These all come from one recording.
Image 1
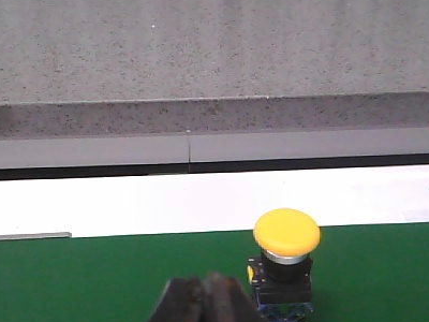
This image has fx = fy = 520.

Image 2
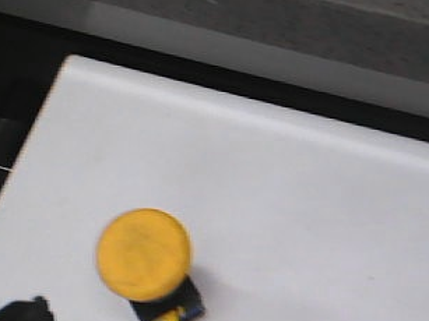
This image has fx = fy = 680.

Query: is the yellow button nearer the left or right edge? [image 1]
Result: right
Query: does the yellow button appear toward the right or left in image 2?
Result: left
